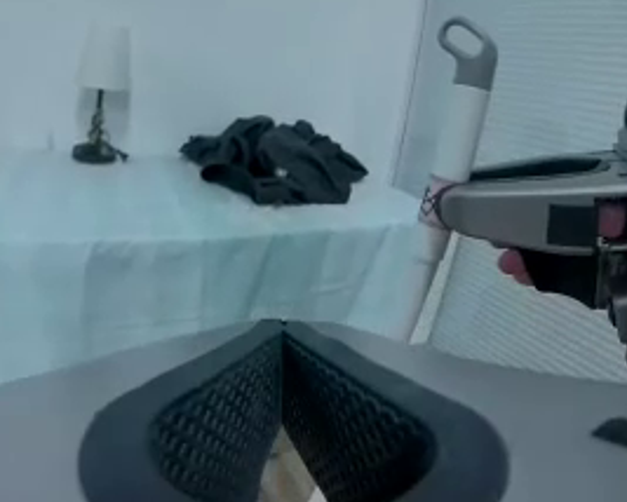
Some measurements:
Taking 20 inches as the threshold, is the surface at (104, 102) beyond it from the camera? -> yes
Can you see whether the surface at (99, 104) or the surface at (329, 338) is farther from the camera? -> surface at (99, 104)
At what distance from the camera does the surface at (325, 102) appear? Use inches. -> 49.2
farther from camera: the surface at (325, 64) or the surface at (38, 38)? -> surface at (325, 64)
Between the surface at (470, 221) and the surface at (325, 64), how far is it? Use inches. -> 47.2
How far into the scene is the surface at (470, 221), counting from the camera? Use inches. -> 7.0
